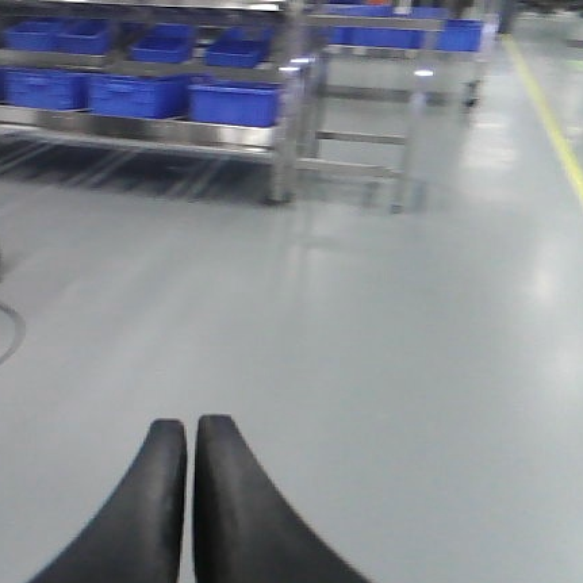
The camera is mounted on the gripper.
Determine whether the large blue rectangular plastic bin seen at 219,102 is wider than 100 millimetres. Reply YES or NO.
YES
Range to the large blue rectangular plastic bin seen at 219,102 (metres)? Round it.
2.82 metres
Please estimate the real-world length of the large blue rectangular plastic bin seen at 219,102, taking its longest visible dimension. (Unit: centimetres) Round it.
37 centimetres
